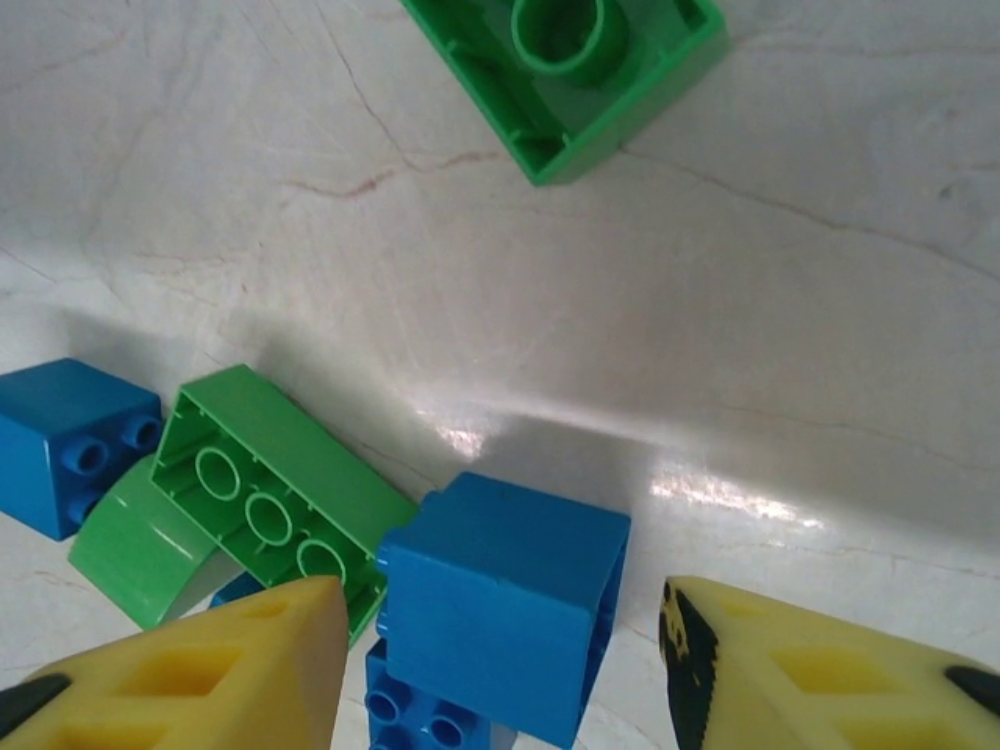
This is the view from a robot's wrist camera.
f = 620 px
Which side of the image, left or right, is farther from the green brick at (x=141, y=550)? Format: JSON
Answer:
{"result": "right"}
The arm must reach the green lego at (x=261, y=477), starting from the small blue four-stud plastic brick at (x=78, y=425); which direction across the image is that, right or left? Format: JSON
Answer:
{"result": "right"}
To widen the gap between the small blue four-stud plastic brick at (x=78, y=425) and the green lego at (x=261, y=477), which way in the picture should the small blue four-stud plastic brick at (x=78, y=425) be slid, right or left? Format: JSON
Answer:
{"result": "left"}
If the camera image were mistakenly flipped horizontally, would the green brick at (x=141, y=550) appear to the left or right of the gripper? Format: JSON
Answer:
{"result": "right"}
